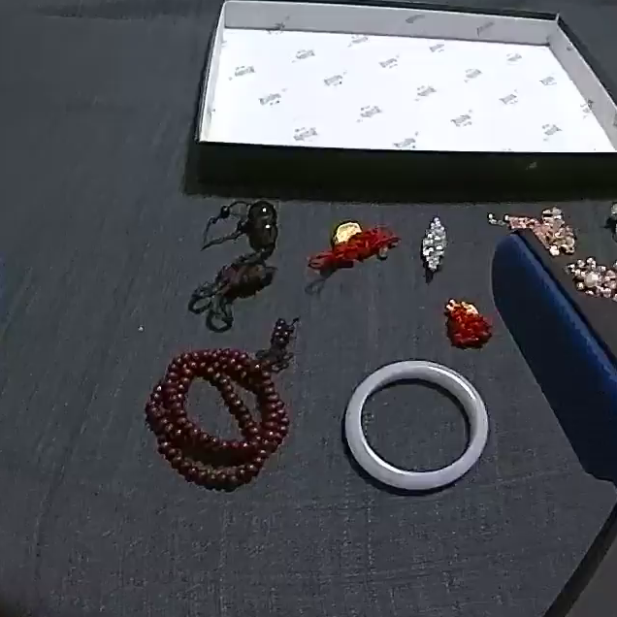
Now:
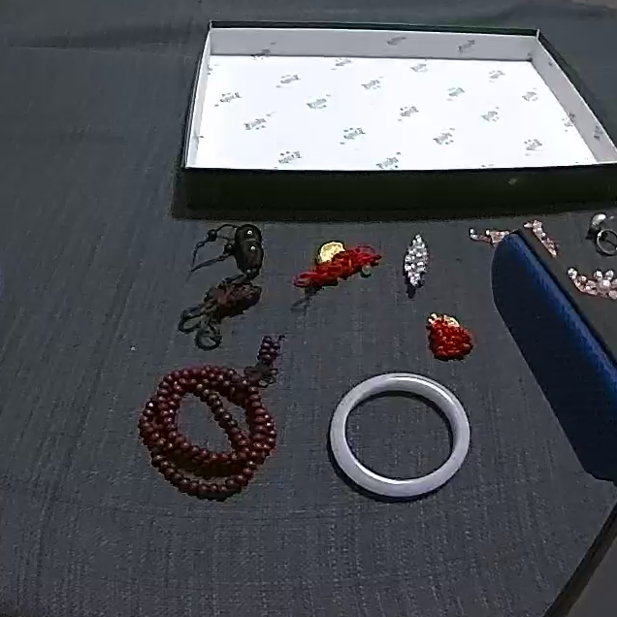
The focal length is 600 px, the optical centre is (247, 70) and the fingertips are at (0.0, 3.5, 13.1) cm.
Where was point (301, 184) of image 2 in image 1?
[316, 162]
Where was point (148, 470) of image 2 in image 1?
[155, 457]
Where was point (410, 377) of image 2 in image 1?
[428, 365]
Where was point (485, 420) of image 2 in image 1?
[503, 411]
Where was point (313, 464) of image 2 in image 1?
[327, 453]
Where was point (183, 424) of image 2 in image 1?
[192, 409]
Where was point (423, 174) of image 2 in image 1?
[441, 155]
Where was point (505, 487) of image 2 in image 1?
[523, 481]
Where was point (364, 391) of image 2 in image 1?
[380, 378]
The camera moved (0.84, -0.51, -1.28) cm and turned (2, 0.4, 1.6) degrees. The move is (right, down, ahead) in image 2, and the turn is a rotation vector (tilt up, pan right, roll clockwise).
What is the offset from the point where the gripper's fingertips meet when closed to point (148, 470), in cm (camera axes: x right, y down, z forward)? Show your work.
In image 1: (155, 457)
Lens distortion: too large to triangulate
Estimated depth ~ 23.3 cm
Right of the camera ~ -4.6 cm
Down from the camera ~ 18.8 cm
From the fingertips = (right, down, depth) - fingertips = (-4.6, 18.8, 23.3) - (0.0, 3.5, 13.1) = (-4.6, 15.3, 10.2) cm
Would the fingertips close on that exact spot? no
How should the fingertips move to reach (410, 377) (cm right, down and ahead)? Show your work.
In image 1: (428, 365)
Lens distortion: too large to triangulate
Estimated depth ~ 27.1 cm
Right of the camera ~ 8.4 cm
Down from the camera ~ 15.8 cm
From the fingertips = (right, down, depth) - fingertips = (8.4, 15.8, 27.1) - (0.0, 3.5, 13.1) = (8.4, 12.3, 14.0) cm
Would the fingertips close on that exact spot? no
